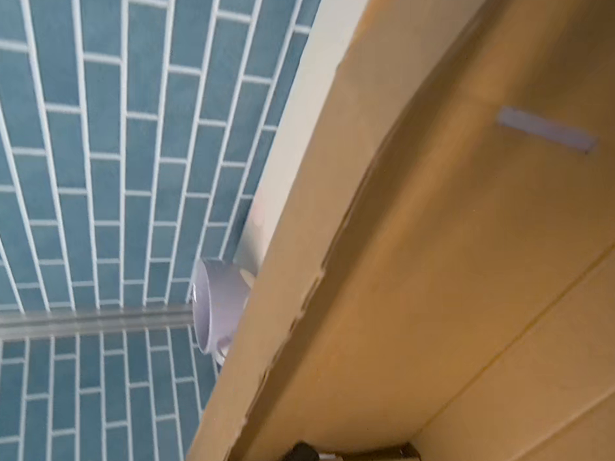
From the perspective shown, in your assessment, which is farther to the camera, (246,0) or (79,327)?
(79,327)

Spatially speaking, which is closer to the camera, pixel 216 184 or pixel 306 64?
pixel 306 64

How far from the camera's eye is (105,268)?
0.72 m

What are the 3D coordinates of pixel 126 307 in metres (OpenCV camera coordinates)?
(-0.351, 0.142, 0.824)

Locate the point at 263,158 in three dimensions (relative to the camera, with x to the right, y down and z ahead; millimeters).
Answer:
(-62, -90, 628)

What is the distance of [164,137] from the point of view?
555 millimetres

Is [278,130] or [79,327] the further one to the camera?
[79,327]

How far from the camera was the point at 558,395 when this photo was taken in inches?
8.19

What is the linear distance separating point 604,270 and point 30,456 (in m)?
0.80

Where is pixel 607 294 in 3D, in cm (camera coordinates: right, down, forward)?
(12.7, 2.6, 19.3)

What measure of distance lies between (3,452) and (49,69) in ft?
1.84

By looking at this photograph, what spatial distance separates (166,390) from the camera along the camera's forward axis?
0.79 metres

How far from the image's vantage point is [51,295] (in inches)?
29.03

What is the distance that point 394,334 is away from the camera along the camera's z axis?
0.19 m

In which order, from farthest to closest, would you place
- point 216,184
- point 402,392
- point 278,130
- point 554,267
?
point 216,184 → point 278,130 → point 402,392 → point 554,267

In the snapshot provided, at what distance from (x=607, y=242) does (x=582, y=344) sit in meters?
0.04

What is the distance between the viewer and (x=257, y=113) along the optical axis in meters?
0.57

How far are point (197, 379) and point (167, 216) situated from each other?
1.064ft

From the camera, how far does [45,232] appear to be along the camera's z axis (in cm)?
61.8

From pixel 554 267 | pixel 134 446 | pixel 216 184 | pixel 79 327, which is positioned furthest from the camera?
pixel 79 327

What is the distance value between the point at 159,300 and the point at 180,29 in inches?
20.37

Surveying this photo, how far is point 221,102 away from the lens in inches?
21.23

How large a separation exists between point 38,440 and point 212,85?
59.7 cm
